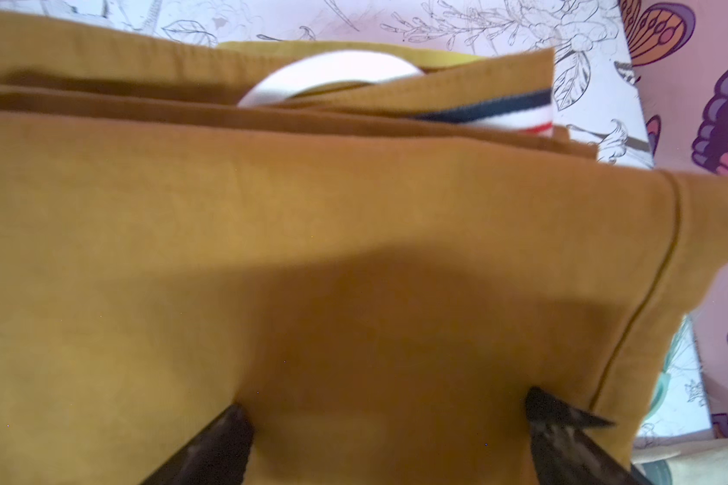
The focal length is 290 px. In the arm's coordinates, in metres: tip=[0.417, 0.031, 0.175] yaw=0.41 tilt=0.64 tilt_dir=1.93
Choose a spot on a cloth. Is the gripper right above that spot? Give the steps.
Cloth: at (716, 475)
Going straight down, the gripper lands at: (382, 351)
Error right in the image ≈ 0.277 m
Error up in the image ≈ -0.090 m
Image right, in the arm's axes = (cos(yaw), sin(yaw)) = (cos(0.41), sin(0.41)) = (0.917, 0.399)
Image up, in the arm's axes = (-sin(yaw), cos(yaw)) = (-0.399, 0.917)
Move = error right × image right + error up × image up = 0.277 × (0.917, 0.399) + (-0.090) × (-0.399, 0.917) = (0.290, 0.028) m
Goal = tip + move = (0.417, 0.031) + (0.290, 0.028) = (0.707, 0.059) m
Distance to move = √(0.290² + 0.028²) = 0.291 m
Lined up (within 0.02 m)? 0.291 ≥ 0.02, so no
